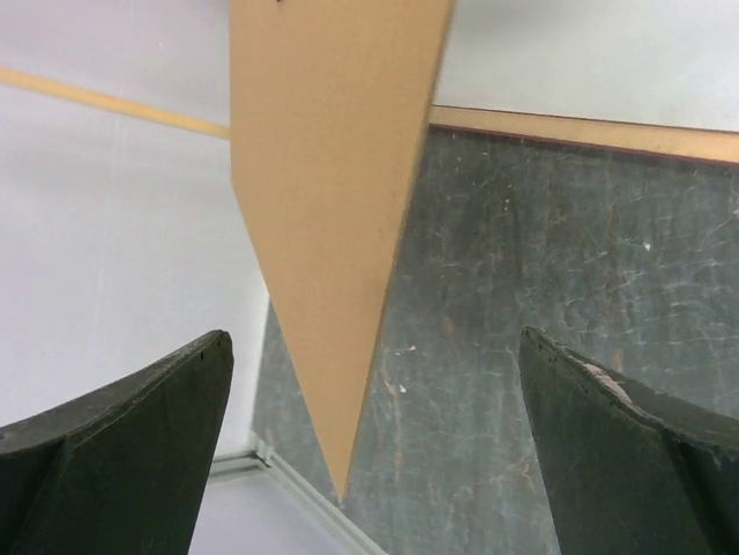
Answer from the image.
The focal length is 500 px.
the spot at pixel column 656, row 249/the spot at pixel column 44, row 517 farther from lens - the spot at pixel column 656, row 249
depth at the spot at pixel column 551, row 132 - 41.9 cm
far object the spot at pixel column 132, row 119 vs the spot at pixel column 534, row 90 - the spot at pixel column 132, row 119
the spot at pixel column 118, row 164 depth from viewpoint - 65.1 cm
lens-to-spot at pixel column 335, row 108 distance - 22.8 cm
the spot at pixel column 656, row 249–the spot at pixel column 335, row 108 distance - 26.0 cm
